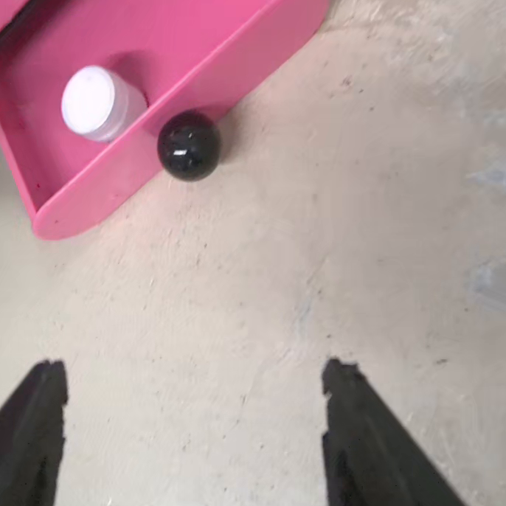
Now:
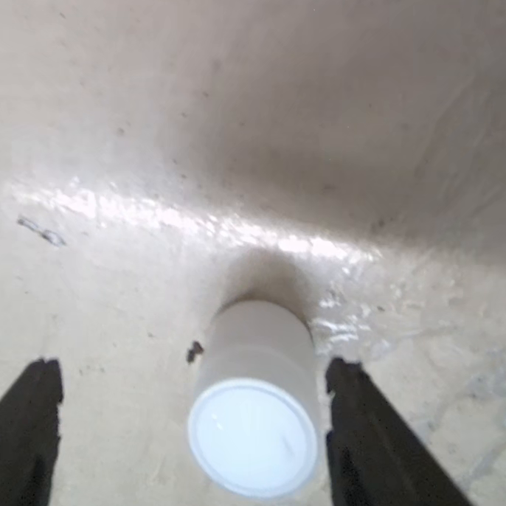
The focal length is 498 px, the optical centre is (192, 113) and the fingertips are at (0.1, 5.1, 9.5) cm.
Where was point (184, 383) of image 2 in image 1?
out of view
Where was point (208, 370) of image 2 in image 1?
out of view
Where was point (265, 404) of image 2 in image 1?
out of view
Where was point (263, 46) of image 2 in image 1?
[271, 387]
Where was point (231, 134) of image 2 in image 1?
[256, 454]
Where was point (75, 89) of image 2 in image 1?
[157, 414]
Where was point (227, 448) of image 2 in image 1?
out of view
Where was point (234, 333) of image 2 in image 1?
out of view
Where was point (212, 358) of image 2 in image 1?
out of view
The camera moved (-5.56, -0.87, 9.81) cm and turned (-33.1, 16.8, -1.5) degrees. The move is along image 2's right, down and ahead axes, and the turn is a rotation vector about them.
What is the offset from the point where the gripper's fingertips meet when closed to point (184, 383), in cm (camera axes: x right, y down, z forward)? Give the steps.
Match in image 1: out of view, so can't triangulate
Estimated depth ~ 16.5 cm
Right of the camera ~ -0.3 cm
Down from the camera ~ 8.3 cm
Offset = (right, down, depth) - fingertips = (-0.3, 8.3, 16.5) - (0.1, 5.1, 9.5) = (-0.4, 3.2, 7.0) cm
If I closed now, would that point be between the fingertips? no
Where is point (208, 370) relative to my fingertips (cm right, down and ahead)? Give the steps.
Match in image 1: out of view, so can't triangulate
Estimated depth ~ 13.3 cm
Right of the camera ~ 0.4 cm
Down from the camera ~ 6.4 cm
Offset = (right, down, depth) - fingertips = (0.4, 6.4, 13.3) - (0.1, 5.1, 9.5) = (0.3, 1.3, 3.8) cm
If I closed now, would that point be between the fingertips? no
